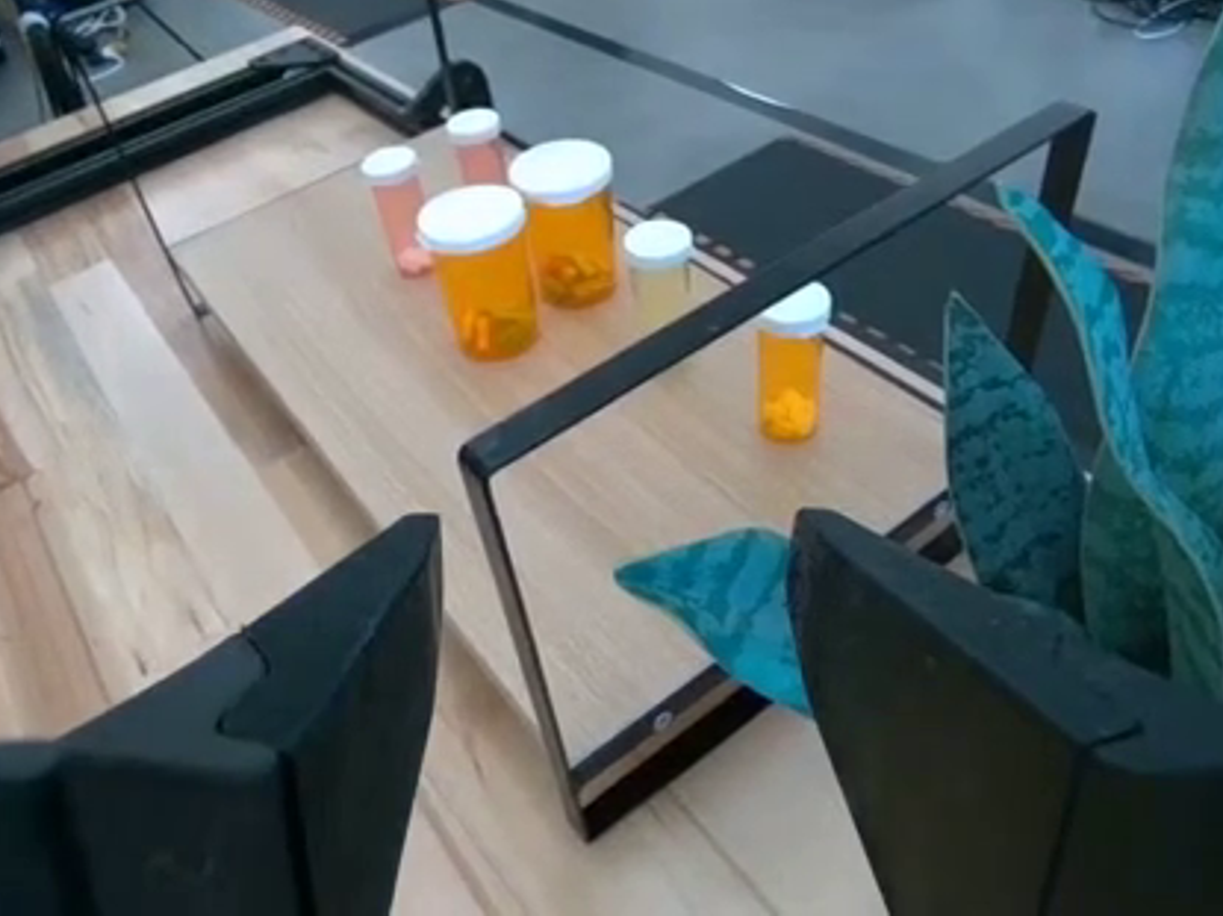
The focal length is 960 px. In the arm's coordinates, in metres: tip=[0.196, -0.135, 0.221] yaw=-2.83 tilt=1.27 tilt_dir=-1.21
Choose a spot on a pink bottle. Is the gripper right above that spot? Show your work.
Pink bottle: pixel (390, 166)
Going straight down, the gripper lands: below the image
Error right in the image: about -0.095 m
Error up in the image: about 0.345 m
Image right, in the arm's axes = (cos(yaw), sin(yaw)) = (cos(-2.83), sin(-2.83)) = (-0.952, -0.307)
Image up, in the arm's axes = (-sin(yaw), cos(yaw)) = (0.307, -0.952)
Move = error right * image right + error up * image up = -0.095 * (-0.952, -0.307) + 0.345 * (0.307, -0.952) = (0.196, -0.299) m
Goal = tip + move = (0.196, -0.135) + (0.196, -0.299) = (0.392, -0.434) m
Length of the move = sqrt(0.196^2 + (-0.299)^2) = 0.358 m
Lined up (within 0.02 m)? 0.358 >= 0.02, so no
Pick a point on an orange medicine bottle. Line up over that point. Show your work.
Orange medicine bottle: pixel (475, 213)
Going straight down, the gripper lands: below the image
Error right in the image: about -0.051 m
Error up in the image: about 0.279 m
Image right, in the arm's axes = (cos(yaw), sin(yaw)) = (cos(-2.83), sin(-2.83)) = (-0.952, -0.307)
Image up, in the arm's axes = (-sin(yaw), cos(yaw)) = (0.307, -0.952)
Move = error right * image right + error up * image up = -0.051 * (-0.952, -0.307) + 0.279 * (0.307, -0.952) = (0.134, -0.250) m
Goal = tip + move = (0.196, -0.135) + (0.134, -0.250) = (0.330, -0.385) m
Length of the move = sqrt(0.134^2 + (-0.250)^2) = 0.284 m
Lined up already (within 0.02 m)? 0.284 >= 0.02, so no
